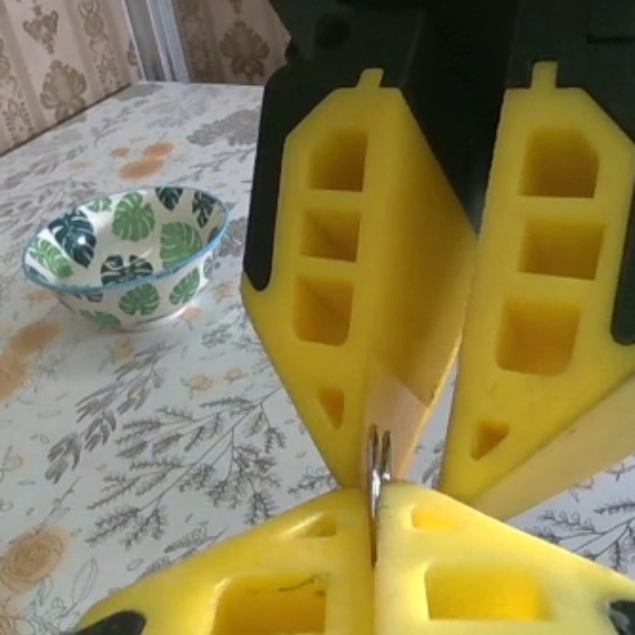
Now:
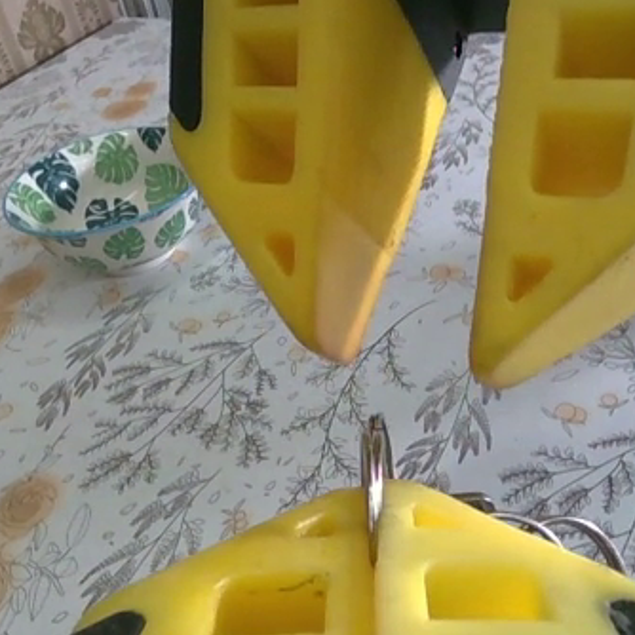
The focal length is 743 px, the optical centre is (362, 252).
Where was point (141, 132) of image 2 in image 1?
[159, 191]
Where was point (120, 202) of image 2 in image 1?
[135, 259]
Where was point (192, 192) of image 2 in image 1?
[208, 255]
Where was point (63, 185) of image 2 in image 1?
[81, 241]
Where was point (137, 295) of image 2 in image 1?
[149, 351]
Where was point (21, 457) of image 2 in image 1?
[29, 510]
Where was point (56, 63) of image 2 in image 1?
[75, 123]
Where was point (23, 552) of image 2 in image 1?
[28, 606]
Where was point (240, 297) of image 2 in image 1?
[251, 355]
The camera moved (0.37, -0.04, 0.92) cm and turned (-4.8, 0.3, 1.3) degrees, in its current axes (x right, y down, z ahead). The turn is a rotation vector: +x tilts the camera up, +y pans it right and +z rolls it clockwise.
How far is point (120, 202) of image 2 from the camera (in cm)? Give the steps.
In image 1: (135, 259)
Lens distortion: small
Without the rotation = (135, 259) rotated by (4.8, -0.3, -1.3) degrees = (130, 202)
Parallax in x = 130 - 120 = 10 px
Pixels from centre = 130 - 362 = -232 px
Depth = (focal length * move right - pixels from centre * move ahead) / parallax = (743 * 0.37 - (-232) * 0.92) / 10 = (274.91 - (-213.44)) / 10 = 488.35 / 10 = 48.8 cm
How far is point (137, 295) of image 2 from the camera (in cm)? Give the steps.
In image 1: (149, 351)
Lens distortion: small
Without the rotation = (149, 351) rotated by (4.8, -0.3, -1.3) degrees = (148, 293)
Parallax in x = 148 - 137 = 11 px
Pixels from centre = 148 - 362 = -214 px
Depth = (focal length * move right - pixels from centre * move ahead) / parallax = (743 * 0.37 - (-214) * 0.92) / 11 = (274.91 - (-196.88)) / 11 = 471.79 / 11 = 42.9 cm
